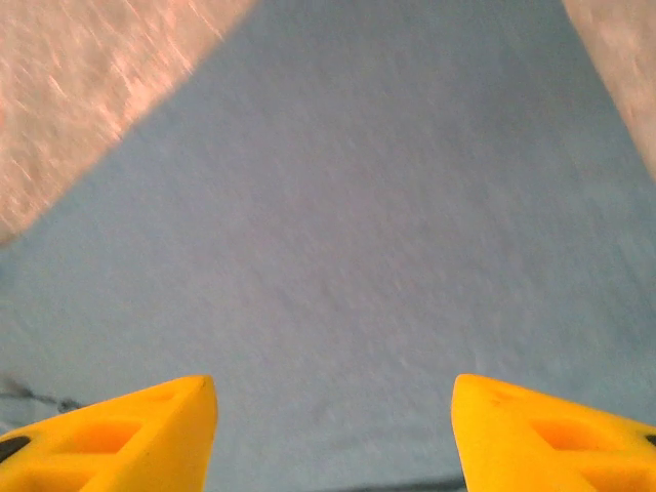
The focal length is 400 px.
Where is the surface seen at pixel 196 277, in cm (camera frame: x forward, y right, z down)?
(24.3, -8.2, 2.1)

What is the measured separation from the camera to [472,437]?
8.2cm

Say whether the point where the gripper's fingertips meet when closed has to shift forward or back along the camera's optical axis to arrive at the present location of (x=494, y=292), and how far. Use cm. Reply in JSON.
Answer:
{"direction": "forward", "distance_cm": 7.8}

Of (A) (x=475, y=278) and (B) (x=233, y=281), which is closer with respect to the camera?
(A) (x=475, y=278)

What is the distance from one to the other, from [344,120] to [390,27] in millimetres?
40

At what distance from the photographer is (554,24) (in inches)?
5.35

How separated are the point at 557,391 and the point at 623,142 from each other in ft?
0.347

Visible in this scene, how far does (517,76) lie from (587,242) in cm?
6.8

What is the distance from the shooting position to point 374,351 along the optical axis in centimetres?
20.6

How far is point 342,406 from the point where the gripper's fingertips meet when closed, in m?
0.145

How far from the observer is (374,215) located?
0.184m

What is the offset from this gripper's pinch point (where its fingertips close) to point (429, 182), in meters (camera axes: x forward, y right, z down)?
(0.076, 0.041, -0.060)

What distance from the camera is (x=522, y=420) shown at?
0.068m

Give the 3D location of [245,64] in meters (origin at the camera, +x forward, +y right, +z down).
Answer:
(0.187, -0.041, -0.084)

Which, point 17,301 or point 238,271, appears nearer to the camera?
point 238,271

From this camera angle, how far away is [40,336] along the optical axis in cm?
34.4

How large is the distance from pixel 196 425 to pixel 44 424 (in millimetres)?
26

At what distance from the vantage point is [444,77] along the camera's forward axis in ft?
0.508

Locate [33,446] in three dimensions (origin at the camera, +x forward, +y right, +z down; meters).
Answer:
(0.061, -0.046, 0.031)

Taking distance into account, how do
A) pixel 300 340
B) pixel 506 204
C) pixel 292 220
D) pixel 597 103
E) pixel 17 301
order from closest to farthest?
1. pixel 597 103
2. pixel 506 204
3. pixel 292 220
4. pixel 300 340
5. pixel 17 301

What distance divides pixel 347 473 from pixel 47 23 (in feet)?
1.046

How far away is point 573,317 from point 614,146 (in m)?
0.068

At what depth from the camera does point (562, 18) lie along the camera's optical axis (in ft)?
0.441

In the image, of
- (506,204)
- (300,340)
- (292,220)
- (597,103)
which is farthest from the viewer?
(300,340)

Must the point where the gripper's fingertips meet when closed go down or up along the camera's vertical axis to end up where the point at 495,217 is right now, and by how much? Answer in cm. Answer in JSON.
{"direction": "up", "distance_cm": 4.5}

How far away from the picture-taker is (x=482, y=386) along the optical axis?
8.1 centimetres

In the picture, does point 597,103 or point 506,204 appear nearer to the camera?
point 597,103
